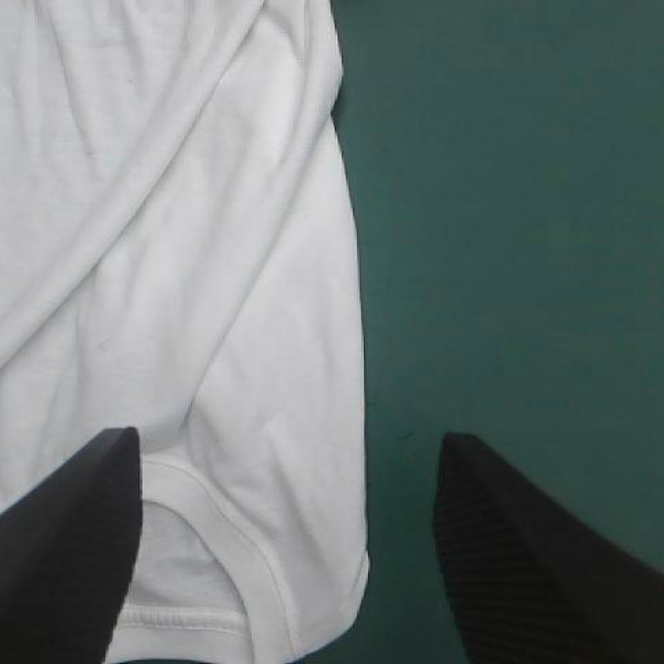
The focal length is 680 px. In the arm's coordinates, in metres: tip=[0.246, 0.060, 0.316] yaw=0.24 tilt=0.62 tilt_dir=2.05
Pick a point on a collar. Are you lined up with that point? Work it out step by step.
Collar: pixel (215, 531)
Going straight down, the gripper lands at: (353, 472)
Error right in the image: about -0.070 m
Error up in the image: about -0.030 m
Image right, in the arm's axes = (cos(yaw), sin(yaw)) = (cos(0.24), sin(0.24)) = (0.971, 0.238)
Image up, in the arm's axes = (-sin(yaw), cos(yaw)) = (-0.238, 0.971)
Move = error right * image right + error up * image up = -0.070 * (0.971, 0.238) + (-0.030) * (-0.238, 0.971) = (-0.061, -0.046) m
Target = tip + move = (0.246, 0.060) + (-0.061, -0.046) = (0.185, 0.014) m
Length of the move = sqrt((-0.061)^2 + (-0.046)^2) = 0.076 m
Lined up (within 0.02 m)? 0.076 >= 0.02, so no
